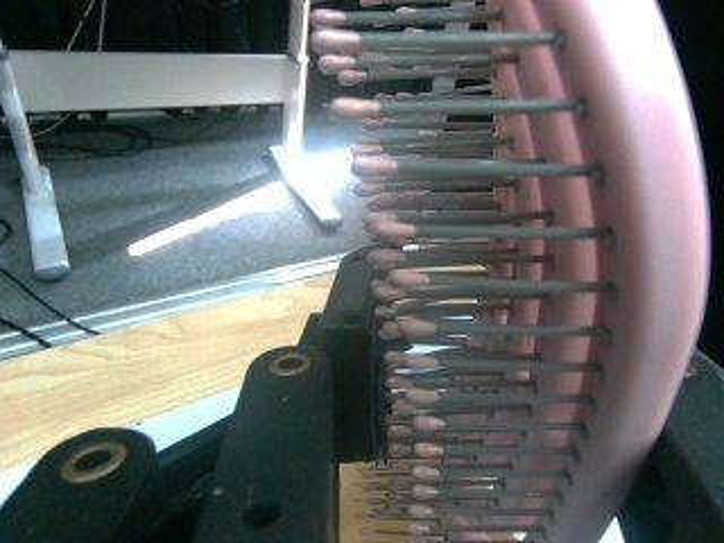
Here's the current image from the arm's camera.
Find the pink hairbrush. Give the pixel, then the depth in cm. (616, 227), 5 cm
